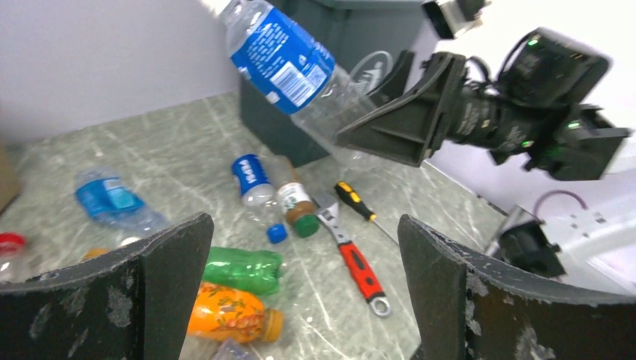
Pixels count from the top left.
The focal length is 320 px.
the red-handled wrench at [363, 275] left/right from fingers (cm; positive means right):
7.8
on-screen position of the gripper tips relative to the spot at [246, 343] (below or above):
above
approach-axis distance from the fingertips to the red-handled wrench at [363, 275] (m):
0.130
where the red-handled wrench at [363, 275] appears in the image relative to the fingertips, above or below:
below
